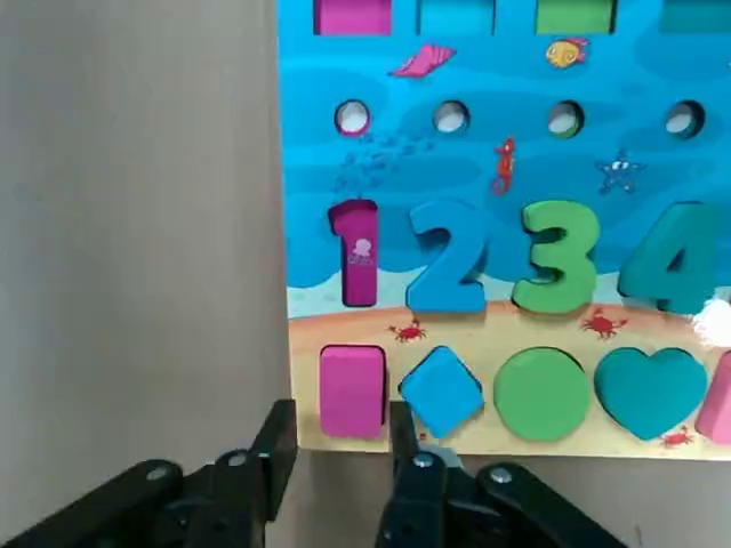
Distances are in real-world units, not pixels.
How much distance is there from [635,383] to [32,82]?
0.241 meters

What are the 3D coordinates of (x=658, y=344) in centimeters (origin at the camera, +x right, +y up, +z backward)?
(10.7, -2.4, -16.2)

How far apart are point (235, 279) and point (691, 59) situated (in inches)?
6.69

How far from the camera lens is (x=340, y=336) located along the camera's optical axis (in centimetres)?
16.4

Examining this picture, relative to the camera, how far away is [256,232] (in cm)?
16.4

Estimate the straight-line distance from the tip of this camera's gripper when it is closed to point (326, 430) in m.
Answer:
0.014

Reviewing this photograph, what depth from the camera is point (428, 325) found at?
162mm

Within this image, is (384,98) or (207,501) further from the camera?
(384,98)

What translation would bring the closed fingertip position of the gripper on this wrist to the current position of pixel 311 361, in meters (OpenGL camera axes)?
(-0.013, 0.020, -0.011)

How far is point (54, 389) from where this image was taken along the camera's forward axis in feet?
0.594

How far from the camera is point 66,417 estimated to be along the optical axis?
18.4 cm

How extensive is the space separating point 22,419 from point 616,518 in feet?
0.827

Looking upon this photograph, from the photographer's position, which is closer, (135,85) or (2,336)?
(135,85)

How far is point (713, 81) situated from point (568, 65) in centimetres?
4.7

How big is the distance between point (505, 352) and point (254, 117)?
124 millimetres

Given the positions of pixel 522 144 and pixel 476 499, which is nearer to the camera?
pixel 476 499

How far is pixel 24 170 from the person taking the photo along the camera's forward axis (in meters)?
0.162

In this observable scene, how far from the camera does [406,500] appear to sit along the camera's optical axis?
0.087 meters

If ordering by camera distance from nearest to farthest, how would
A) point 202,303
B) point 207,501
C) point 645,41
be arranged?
point 207,501 → point 645,41 → point 202,303

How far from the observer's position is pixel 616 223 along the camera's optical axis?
15.1 cm

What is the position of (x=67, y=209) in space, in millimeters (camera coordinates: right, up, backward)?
(-112, 27, -164)

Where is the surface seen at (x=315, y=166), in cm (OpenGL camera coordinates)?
(-1.8, 3.9, -15.0)

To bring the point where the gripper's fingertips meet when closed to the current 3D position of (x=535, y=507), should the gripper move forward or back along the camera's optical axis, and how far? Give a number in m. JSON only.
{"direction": "back", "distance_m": 0.066}

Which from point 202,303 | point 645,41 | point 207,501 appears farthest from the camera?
point 202,303

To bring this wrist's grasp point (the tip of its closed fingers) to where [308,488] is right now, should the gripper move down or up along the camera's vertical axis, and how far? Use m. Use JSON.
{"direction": "down", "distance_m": 0.037}

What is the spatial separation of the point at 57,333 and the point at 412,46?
17.2cm

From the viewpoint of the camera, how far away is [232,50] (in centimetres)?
15.0
